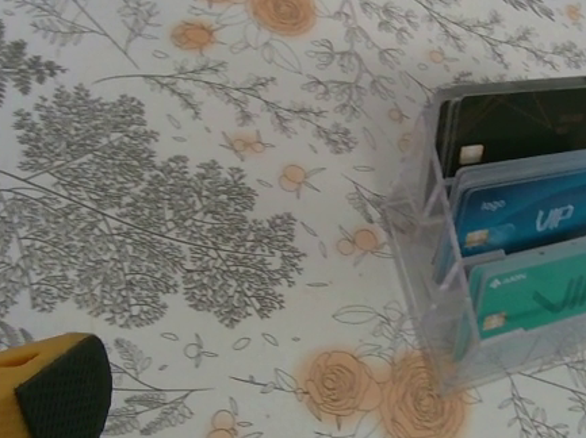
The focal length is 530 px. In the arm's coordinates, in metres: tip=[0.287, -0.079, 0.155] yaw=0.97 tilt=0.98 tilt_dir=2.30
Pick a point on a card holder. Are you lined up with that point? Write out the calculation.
Card holder: pixel (468, 358)
Where the gripper would land if lowered straight down: (246, 408)
Offset right in the image ≈ 0.086 m
Offset up in the image ≈ 0.018 m
Image right, in the arm's axes = (cos(yaw), sin(yaw)) = (cos(0.97), sin(0.97)) = (0.565, 0.825)
Image up, in the arm's axes = (-sin(yaw), cos(yaw)) = (-0.825, 0.565)
Move = offset right · image right + offset up · image up = 0.086 · (0.565, 0.825) + 0.018 · (-0.825, 0.565) = (0.034, 0.081) m
New position = tip + move = (0.287, -0.079) + (0.034, 0.081) = (0.321, 0.002) m
Distance to move = √(0.034² + 0.081²) = 0.088 m
Lined up (within 0.02 m)? 0.088 ≥ 0.02, so no
